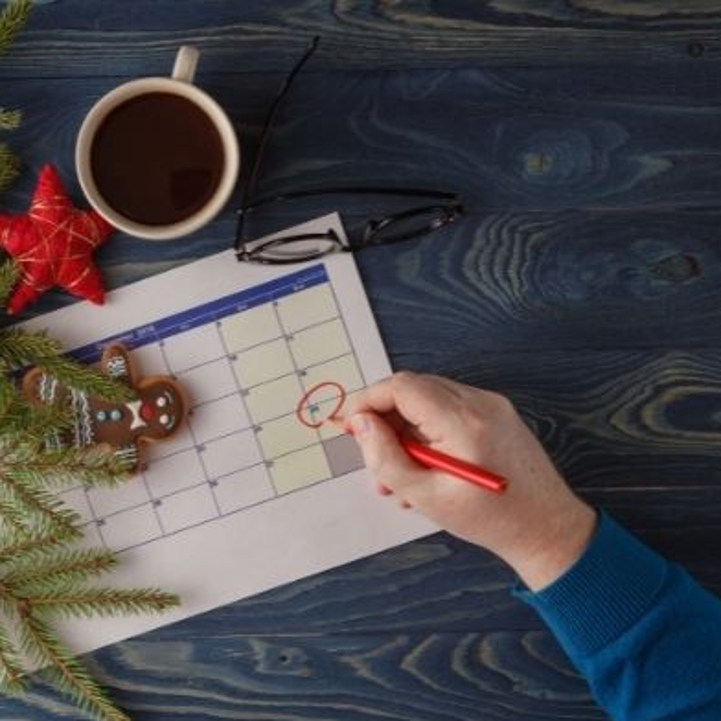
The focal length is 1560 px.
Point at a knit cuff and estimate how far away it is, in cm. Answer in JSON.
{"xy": [600, 591], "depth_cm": 89.7}
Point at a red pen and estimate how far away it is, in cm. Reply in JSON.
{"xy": [447, 464], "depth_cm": 88.7}
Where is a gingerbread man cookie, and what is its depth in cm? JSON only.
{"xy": [114, 416], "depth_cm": 99.0}
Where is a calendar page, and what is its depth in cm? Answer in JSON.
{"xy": [230, 436], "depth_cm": 100.0}
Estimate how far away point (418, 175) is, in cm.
99.3
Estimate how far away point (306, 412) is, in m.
0.996
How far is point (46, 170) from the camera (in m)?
0.976
